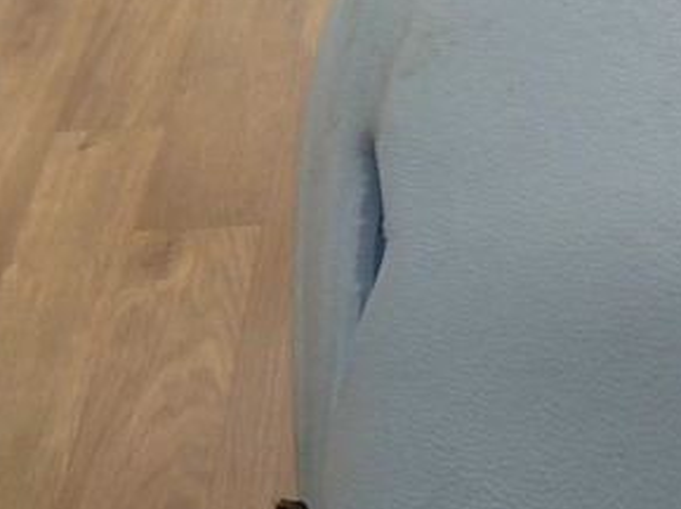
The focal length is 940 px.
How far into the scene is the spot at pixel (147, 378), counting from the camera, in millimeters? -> Somewhere near 664 mm.
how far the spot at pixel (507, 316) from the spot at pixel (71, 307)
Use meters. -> Somewhere around 0.683 m.
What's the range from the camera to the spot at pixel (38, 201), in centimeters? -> Looks like 79.9 cm.
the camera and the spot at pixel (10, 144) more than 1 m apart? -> No.
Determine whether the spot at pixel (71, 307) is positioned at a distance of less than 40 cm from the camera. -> No.
